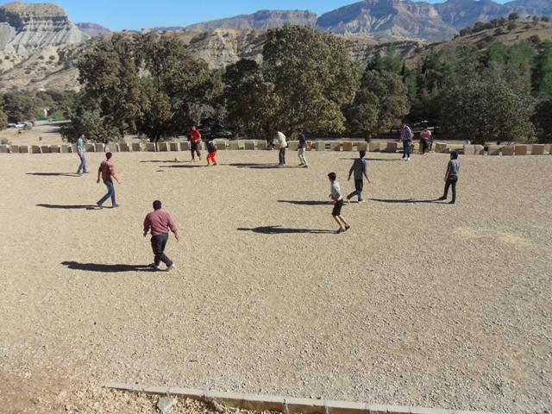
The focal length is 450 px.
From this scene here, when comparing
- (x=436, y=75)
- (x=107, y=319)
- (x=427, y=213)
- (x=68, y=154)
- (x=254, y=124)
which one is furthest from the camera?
(x=436, y=75)

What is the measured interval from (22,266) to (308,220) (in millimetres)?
7263

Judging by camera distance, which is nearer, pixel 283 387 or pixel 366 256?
pixel 283 387

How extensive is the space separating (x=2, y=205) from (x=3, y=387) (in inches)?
417

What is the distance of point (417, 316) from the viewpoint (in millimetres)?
7957

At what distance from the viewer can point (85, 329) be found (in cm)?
792

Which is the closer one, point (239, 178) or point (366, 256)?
point (366, 256)

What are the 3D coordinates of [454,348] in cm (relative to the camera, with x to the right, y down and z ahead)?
(279, 221, 710)

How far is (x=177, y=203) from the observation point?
15.0m

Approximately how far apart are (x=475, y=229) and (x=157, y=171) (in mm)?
13215

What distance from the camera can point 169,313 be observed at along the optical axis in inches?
328

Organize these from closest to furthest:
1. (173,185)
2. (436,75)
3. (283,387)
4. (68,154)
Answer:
1. (283,387)
2. (173,185)
3. (68,154)
4. (436,75)

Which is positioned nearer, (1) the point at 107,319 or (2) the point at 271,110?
(1) the point at 107,319

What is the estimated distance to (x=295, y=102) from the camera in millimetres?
27703

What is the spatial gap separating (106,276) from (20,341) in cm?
239

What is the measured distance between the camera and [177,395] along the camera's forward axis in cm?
640

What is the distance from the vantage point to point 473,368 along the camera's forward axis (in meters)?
6.64

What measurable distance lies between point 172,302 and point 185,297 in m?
0.28

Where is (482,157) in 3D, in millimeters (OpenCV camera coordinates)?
(9377, -2251, 20609)

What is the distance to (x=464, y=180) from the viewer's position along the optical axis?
1667cm

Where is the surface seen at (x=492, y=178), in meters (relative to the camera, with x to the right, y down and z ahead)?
(8.09, -1.08, 16.94)

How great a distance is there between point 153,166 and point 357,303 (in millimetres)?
14559

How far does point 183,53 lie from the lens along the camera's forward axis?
131 feet
